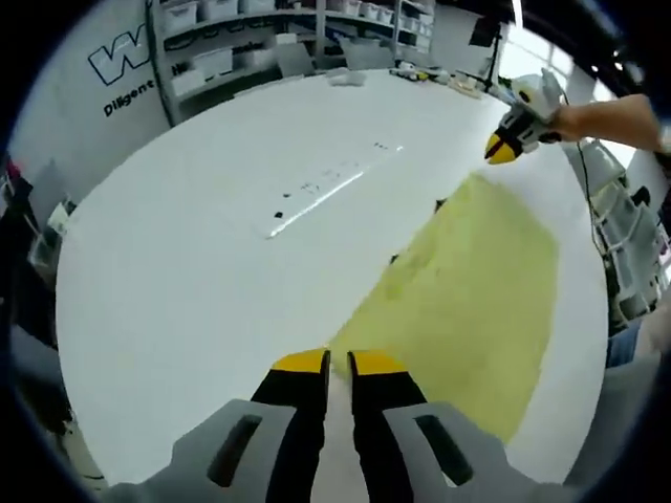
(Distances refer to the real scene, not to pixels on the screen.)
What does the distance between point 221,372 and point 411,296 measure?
18.7cm

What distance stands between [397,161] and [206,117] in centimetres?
56.3

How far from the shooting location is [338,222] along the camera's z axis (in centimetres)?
25.0

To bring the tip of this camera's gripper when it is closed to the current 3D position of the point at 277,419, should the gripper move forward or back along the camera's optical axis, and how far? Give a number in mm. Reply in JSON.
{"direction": "back", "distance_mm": 75}

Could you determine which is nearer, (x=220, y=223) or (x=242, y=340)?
(x=242, y=340)

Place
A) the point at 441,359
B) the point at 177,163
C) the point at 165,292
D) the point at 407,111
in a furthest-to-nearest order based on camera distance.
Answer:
the point at 407,111
the point at 177,163
the point at 165,292
the point at 441,359

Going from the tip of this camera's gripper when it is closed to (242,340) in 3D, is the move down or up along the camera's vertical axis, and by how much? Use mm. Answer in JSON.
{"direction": "down", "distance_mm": 28}

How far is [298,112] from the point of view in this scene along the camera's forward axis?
44.8 centimetres

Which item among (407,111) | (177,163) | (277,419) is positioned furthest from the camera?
(407,111)

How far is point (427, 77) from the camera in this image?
776mm

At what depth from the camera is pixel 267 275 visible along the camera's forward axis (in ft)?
0.69

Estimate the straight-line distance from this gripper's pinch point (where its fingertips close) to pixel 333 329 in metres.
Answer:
0.06

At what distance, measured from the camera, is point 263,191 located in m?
0.28

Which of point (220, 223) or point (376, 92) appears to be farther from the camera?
point (376, 92)

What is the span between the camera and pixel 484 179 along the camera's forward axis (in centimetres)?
32.8

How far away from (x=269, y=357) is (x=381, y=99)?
0.69m

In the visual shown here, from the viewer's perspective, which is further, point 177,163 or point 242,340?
point 177,163

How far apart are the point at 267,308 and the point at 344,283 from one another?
0.246ft

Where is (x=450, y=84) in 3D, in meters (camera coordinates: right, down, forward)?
(0.626, -0.943, 0.881)

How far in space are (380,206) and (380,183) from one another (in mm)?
47

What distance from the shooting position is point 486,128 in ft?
1.70

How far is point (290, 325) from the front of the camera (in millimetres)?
183

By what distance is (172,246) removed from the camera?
0.731ft

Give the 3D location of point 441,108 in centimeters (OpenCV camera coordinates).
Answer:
(33.1, -46.1, 55.8)

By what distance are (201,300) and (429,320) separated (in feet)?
0.72

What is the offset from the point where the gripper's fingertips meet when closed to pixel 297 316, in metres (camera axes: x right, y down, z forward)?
(-0.035, 0.008, 0.063)

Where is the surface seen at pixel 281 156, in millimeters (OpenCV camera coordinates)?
(-94, -152, 328)
